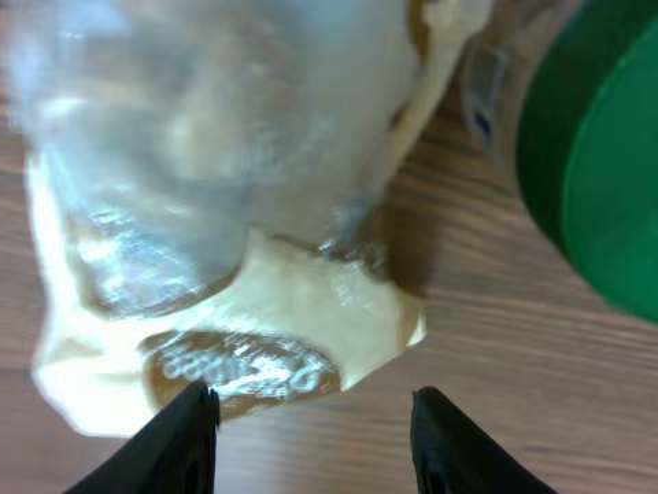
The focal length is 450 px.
side offset from the gripper to the green-lidded jar: right: 1.8 in
Up or down in image to aim the fingers at the green-lidded jar: up
